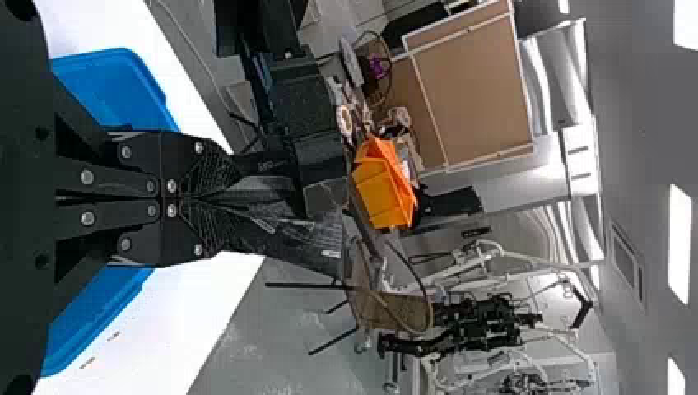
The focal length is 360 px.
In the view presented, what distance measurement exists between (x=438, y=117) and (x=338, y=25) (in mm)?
1263

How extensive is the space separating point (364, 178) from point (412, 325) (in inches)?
40.16

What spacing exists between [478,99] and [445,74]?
0.385 meters

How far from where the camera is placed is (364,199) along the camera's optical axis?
146.2 centimetres

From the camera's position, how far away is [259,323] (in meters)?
1.898

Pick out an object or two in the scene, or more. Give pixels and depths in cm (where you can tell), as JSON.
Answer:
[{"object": "blue bin", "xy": [116, 88], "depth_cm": 46.8}, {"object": "brown board", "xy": [469, 91], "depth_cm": 328.4}, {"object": "black package", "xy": [283, 218]}]

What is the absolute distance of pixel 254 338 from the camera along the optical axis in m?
1.830

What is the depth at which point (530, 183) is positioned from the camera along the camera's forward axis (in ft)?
15.928

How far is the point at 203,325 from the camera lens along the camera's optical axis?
551 millimetres

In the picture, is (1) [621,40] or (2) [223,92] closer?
(2) [223,92]

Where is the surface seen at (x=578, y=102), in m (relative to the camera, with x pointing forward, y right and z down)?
(4.059, 2.571, -1.069)

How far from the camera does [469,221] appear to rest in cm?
500.9

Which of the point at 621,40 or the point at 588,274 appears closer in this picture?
the point at 621,40

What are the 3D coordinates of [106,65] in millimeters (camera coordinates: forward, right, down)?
(434, -304, -161)

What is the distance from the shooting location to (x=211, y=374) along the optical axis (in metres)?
1.520

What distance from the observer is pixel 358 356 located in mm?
2824

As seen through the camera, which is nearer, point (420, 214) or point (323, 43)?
point (323, 43)

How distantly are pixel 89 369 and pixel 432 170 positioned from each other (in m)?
3.521
